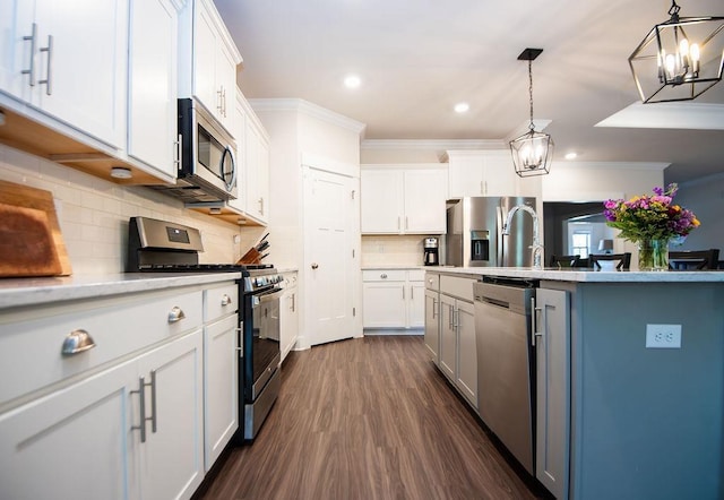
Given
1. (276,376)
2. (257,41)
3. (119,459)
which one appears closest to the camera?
(119,459)

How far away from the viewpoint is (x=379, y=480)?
1.50m

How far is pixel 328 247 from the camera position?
3980 millimetres

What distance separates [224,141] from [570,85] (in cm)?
343

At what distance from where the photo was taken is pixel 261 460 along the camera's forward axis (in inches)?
64.6

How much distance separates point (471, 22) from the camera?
8.41 feet

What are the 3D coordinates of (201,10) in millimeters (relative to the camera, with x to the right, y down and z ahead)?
(-865, -1292, 1852)

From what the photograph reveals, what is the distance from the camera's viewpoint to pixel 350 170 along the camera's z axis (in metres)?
4.26

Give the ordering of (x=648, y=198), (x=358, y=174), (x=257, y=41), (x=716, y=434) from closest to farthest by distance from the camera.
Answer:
(x=716, y=434) → (x=648, y=198) → (x=257, y=41) → (x=358, y=174)

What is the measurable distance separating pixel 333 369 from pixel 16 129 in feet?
8.38

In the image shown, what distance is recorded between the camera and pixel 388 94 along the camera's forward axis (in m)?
3.64

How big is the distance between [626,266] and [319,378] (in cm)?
244

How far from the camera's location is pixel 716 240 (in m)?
6.91

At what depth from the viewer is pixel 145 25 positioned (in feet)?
4.67

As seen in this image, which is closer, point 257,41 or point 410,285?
point 257,41

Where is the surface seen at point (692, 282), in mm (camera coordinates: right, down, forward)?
(1125, 110, 1165)

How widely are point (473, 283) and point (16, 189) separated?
80.2 inches

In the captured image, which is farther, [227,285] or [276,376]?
[276,376]

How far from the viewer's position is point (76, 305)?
729 millimetres

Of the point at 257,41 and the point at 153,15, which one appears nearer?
the point at 153,15

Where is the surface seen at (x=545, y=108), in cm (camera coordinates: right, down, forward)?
(216, -167, 402)

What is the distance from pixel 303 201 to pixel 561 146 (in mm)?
4141

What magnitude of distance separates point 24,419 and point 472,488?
4.99 ft
